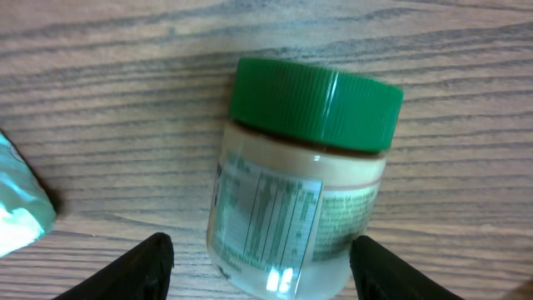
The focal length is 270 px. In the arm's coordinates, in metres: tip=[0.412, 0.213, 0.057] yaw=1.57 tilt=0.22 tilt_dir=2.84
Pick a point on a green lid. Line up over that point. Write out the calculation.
Green lid: at (326, 107)
Where the gripper would land: (263, 248)
Error right in the image ≈ 0.019 m
Error up in the image ≈ 0.049 m
Image right, in the arm's axes = (cos(yaw), sin(yaw)) = (cos(1.57), sin(1.57)) = (0.001, 1.000)
Image up, in the arm's axes = (-sin(yaw), cos(yaw)) = (-1.000, 0.001)
Move = error right × image right + error up × image up = 0.019 × (0.001, 1.000) + 0.049 × (-1.000, 0.001) = (-0.049, 0.019) m
Target = tip + move = (0.412, 0.213) + (-0.049, 0.019) = (0.363, 0.232) m
Distance to move = √((-0.049)² + 0.019²) = 0.053 m
Lined up already (within 0.02 m)? 0.053 ≥ 0.02, so no
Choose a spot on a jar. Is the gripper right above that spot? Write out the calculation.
Jar: at (311, 123)
Where the gripper would land: (263, 248)
Error right in the image ≈ 0.015 m
Error up in the image ≈ 0.044 m
Image right, in the arm's axes = (cos(yaw), sin(yaw)) = (cos(1.57), sin(1.57)) = (0.001, 1.000)
Image up, in the arm's axes = (-sin(yaw), cos(yaw)) = (-1.000, 0.001)
Move = error right × image right + error up × image up = 0.015 × (0.001, 1.000) + 0.044 × (-1.000, 0.001) = (-0.044, 0.015) m
Target = tip + move = (0.412, 0.213) + (-0.044, 0.015) = (0.368, 0.228) m
Distance to move = √((-0.044)² + 0.015²) = 0.046 m
Lined up (within 0.02 m)? 0.046 ≥ 0.02, so no
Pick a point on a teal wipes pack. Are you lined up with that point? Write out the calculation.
Teal wipes pack: at (27, 208)
Where the gripper would land: (263, 248)
Error right in the image ≈ -0.113 m
Error up in the image ≈ -0.002 m
Image right, in the arm's axes = (cos(yaw), sin(yaw)) = (cos(1.57), sin(1.57)) = (0.001, 1.000)
Image up, in the arm's axes = (-sin(yaw), cos(yaw)) = (-1.000, 0.001)
Move = error right × image right + error up × image up = -0.113 × (0.001, 1.000) + (-0.002) × (-1.000, 0.001) = (0.002, -0.113) m
Target = tip + move = (0.412, 0.213) + (0.002, -0.113) = (0.414, 0.100) m
Distance to move = √(0.002² + (-0.113)²) = 0.113 m
Lined up (within 0.02 m)? 0.113 ≥ 0.02, so no
